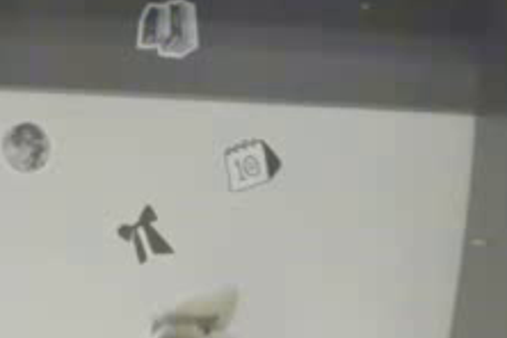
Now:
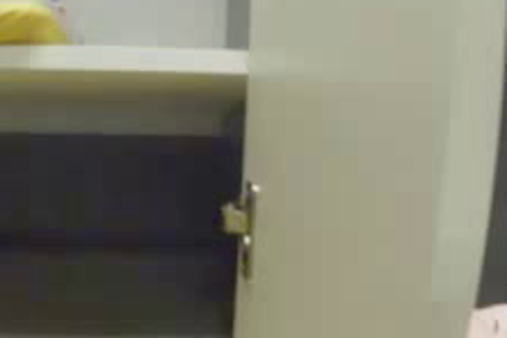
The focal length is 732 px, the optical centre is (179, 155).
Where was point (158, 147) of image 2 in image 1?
out of view
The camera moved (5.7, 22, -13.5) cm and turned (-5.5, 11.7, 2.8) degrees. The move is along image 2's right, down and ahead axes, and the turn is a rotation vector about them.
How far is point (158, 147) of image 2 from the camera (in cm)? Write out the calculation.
Same point in image 1: out of view, so can't triangulate
Depth by eye ≈ 67.3 cm
